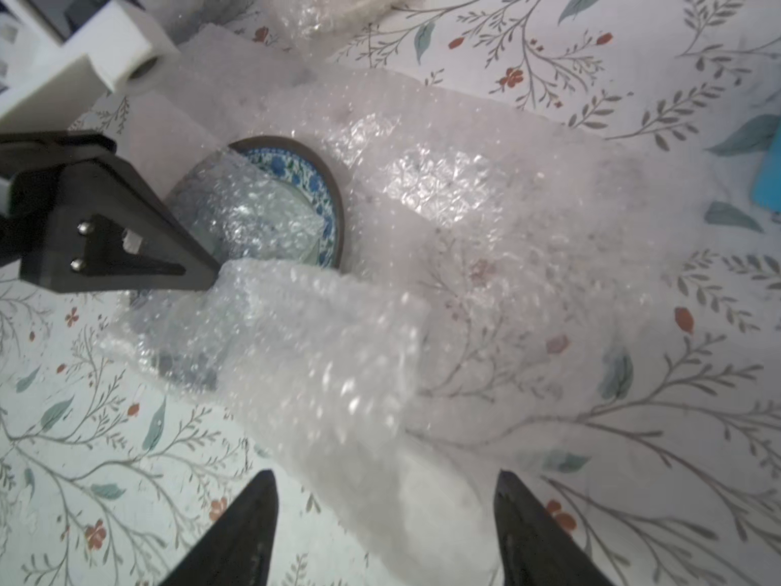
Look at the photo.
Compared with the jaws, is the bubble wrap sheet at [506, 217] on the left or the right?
right
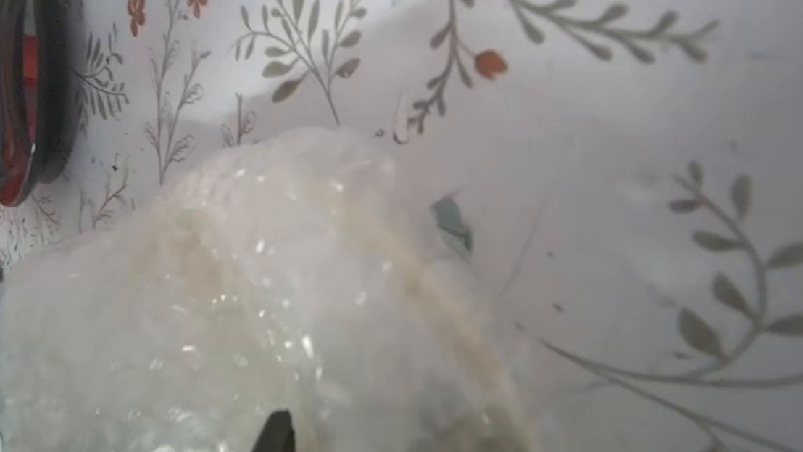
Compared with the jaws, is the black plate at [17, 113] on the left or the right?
left
